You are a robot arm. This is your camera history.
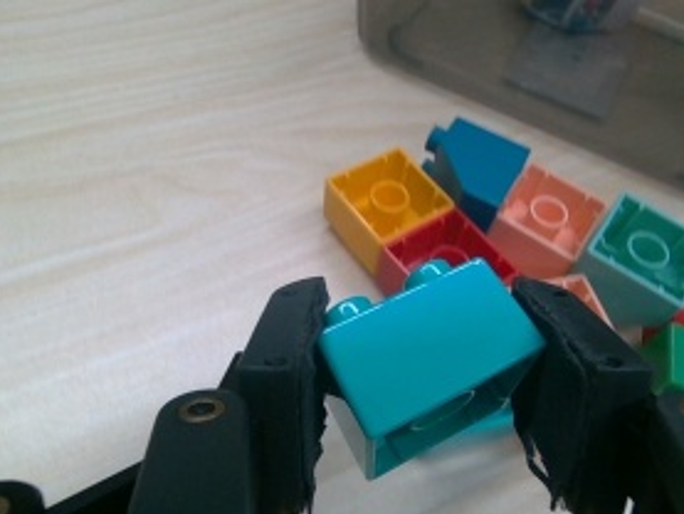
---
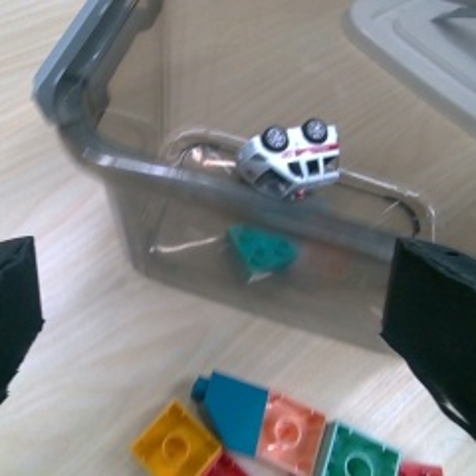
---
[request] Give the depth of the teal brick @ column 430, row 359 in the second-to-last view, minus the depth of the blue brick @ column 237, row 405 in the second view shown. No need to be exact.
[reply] -114 mm
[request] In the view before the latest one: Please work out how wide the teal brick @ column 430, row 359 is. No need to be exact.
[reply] 35 mm
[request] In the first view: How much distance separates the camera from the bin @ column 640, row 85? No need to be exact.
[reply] 262 mm
